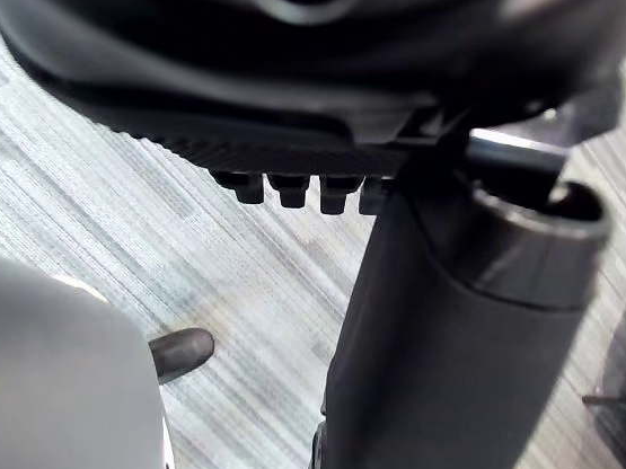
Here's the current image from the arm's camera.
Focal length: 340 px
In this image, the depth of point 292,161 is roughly 6.6 centimetres.
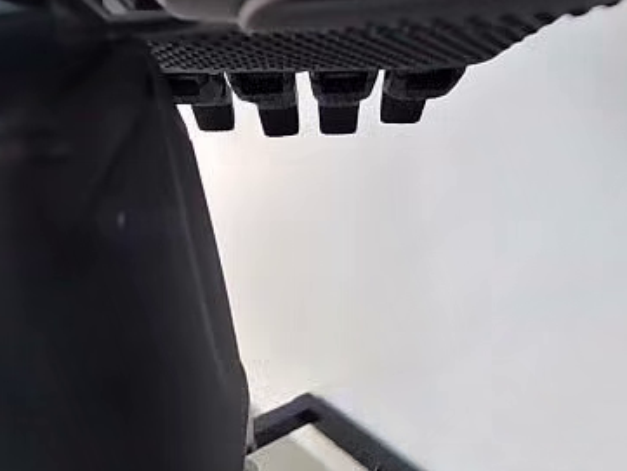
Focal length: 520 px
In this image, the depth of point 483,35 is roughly 6.0 centimetres.
